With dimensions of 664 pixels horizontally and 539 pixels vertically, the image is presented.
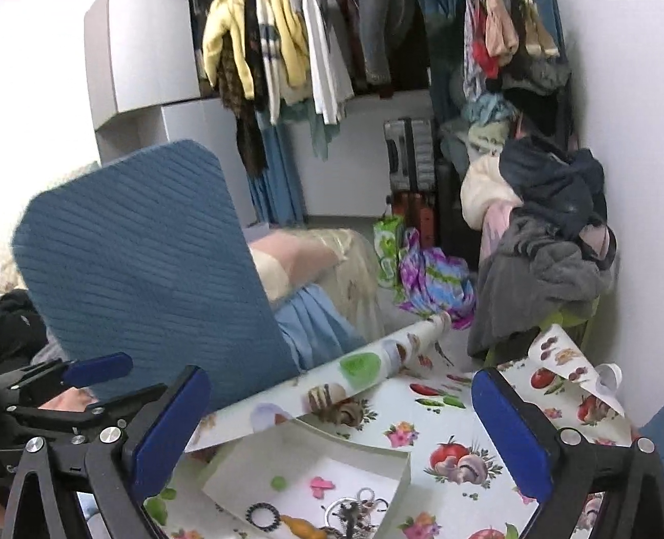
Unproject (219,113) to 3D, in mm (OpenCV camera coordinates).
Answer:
(-907, -1257, 2205)

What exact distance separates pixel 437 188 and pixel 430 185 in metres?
0.060

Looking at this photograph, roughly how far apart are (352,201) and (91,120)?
2.202m

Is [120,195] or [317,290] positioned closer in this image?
[120,195]

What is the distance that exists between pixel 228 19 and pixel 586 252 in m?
1.748

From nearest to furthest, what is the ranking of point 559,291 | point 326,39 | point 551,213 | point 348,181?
1. point 559,291
2. point 551,213
3. point 326,39
4. point 348,181

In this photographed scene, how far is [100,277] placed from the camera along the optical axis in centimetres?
31.3

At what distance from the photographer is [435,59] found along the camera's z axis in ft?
3.943

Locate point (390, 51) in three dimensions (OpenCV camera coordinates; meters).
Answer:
(0.242, -0.924, 1.087)

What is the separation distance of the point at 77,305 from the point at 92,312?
22 millimetres

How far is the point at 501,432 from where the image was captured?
8.2 centimetres

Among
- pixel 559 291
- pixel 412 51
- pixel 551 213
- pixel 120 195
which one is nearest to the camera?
pixel 120 195

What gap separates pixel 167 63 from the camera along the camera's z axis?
1.663 meters

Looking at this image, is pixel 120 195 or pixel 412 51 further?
pixel 412 51

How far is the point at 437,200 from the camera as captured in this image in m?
1.574

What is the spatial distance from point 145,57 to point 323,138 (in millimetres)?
1403

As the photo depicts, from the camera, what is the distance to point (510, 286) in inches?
29.23

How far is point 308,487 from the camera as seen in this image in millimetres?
408

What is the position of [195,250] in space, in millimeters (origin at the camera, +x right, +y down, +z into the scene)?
(-203, -30, 438)

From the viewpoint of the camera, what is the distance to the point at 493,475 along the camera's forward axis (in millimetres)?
357

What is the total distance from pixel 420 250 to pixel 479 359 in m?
0.685

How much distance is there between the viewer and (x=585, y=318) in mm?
592

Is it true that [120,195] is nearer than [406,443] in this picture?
Yes
